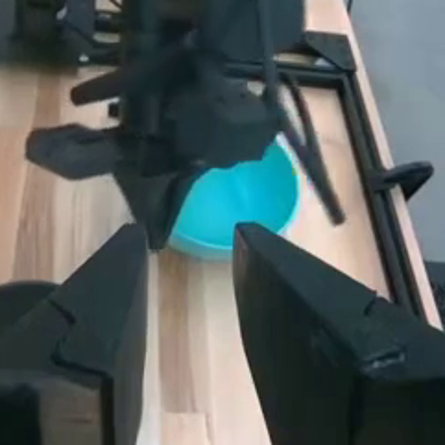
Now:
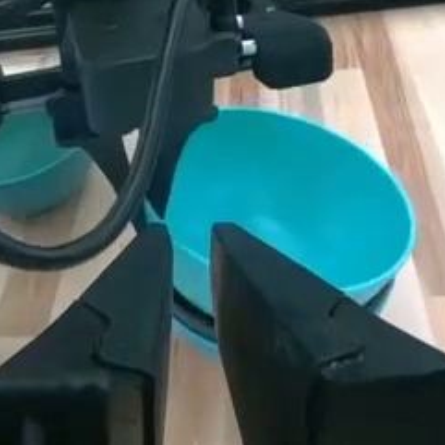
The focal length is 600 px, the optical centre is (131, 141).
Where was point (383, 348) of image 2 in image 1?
on the gripper
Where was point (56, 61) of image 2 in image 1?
out of view
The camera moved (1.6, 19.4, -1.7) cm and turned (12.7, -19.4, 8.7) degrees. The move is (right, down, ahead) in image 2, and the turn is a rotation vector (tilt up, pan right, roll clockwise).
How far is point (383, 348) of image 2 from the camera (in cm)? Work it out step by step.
Same point in image 1: it moves with the camera, so can't triangulate
Depth by eye: about 6.2 cm
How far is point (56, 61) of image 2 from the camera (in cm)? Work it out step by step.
Same point in image 1: out of view, so can't triangulate
Depth by eye: about 73.0 cm
